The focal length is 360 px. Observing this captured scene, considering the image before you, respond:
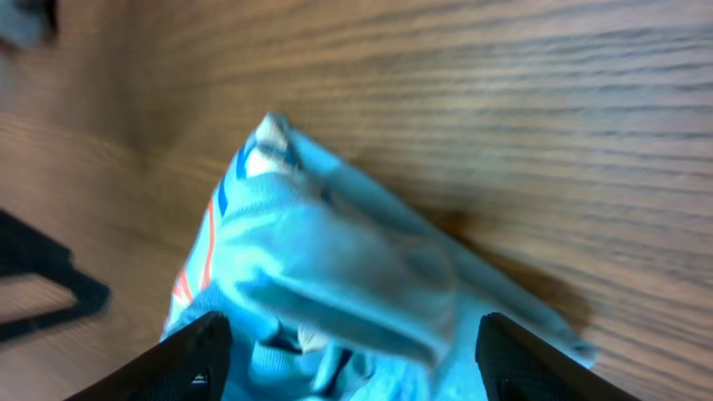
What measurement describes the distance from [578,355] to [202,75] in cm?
27.5

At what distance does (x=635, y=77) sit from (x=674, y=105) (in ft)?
0.059

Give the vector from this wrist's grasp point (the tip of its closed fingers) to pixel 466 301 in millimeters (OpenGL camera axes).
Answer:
(53, -13, -74)

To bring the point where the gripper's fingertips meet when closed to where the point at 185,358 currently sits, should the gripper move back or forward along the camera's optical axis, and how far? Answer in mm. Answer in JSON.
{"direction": "back", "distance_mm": 24}

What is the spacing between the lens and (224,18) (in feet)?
0.772

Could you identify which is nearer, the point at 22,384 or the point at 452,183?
the point at 452,183

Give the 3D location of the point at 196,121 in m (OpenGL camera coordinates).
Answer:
(-0.112, 0.055, -0.259)

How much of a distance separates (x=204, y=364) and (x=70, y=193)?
357 mm

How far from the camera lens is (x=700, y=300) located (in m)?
0.148

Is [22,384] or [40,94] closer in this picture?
[40,94]

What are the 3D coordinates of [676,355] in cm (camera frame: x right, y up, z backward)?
(13.9, -6.8, -15.4)

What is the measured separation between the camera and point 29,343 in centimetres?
42.3

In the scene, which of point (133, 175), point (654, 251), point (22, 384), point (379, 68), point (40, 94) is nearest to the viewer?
point (654, 251)

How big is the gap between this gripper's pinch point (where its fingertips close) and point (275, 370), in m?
0.114

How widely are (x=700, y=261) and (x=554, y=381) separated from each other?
0.452 feet

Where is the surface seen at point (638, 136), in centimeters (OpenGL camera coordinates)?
(12.0, 2.6, -15.0)

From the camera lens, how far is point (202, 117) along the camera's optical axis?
25.6 cm

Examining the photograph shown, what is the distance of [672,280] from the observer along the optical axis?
151 mm

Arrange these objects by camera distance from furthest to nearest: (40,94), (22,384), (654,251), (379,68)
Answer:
1. (22,384)
2. (40,94)
3. (379,68)
4. (654,251)

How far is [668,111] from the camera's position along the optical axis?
14.4 centimetres

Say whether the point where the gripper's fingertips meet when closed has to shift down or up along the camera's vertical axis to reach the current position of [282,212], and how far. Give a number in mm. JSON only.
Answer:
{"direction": "up", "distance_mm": 30}

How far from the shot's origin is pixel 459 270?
0.589ft

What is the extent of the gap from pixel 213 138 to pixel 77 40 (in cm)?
17.4

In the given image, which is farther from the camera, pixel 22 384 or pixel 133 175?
pixel 22 384

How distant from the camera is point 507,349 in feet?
0.255

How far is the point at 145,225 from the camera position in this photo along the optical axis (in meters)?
0.300

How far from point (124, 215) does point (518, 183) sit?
0.311 metres
